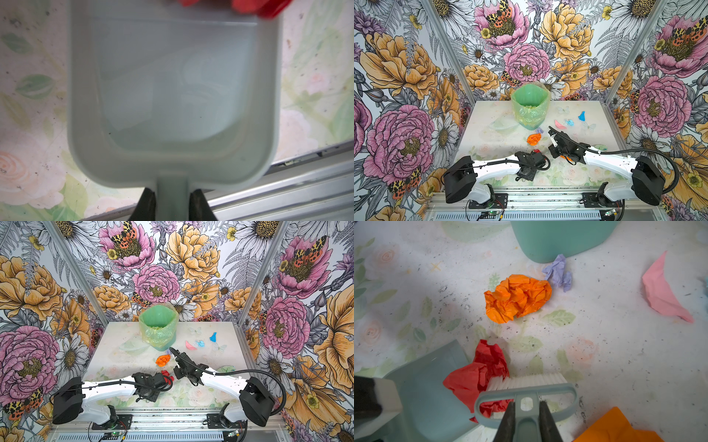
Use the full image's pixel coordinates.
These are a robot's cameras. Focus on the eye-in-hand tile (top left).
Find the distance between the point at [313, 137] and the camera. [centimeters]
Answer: 11.7 cm from the camera.
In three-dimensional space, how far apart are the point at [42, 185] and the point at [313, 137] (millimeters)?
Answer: They're about 291 mm apart.
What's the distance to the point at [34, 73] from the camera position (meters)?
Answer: 0.105 m.
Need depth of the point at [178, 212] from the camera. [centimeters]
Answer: Estimated at 6.7 cm.
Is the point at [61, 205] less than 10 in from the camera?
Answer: yep
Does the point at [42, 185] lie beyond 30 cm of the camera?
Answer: nope
